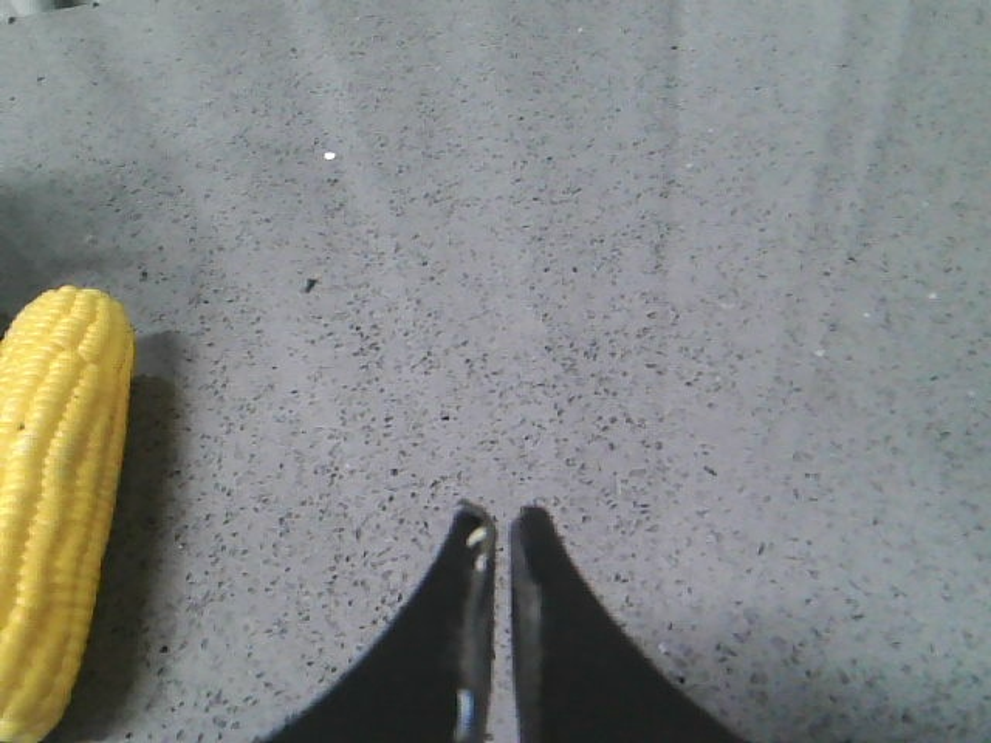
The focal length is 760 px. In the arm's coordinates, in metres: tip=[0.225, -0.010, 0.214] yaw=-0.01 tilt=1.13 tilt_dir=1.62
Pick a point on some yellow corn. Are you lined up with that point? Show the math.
Yellow corn: at (67, 349)
Spot straight below the gripper: below the picture
Gap right in the picture ≈ -0.150 m
Gap up in the picture ≈ 0.124 m
Picture right, in the arm's axes = (cos(yaw), sin(yaw)) = (cos(-0.01), sin(-0.01)) = (1.000, -0.010)
Picture up, in the arm's axes = (-sin(yaw), cos(yaw)) = (0.010, 1.000)
Move = gap right × picture right + gap up × picture up = -0.150 × (1.000, -0.010) + 0.124 × (0.010, 1.000) = (-0.149, 0.126) m
New position = tip + move = (0.225, -0.010) + (-0.149, 0.126) = (0.076, 0.116) m
Distance to move = √((-0.149)² + 0.126²) = 0.195 m
Lined up (within 0.02 m)? 0.195 ≥ 0.02, so no
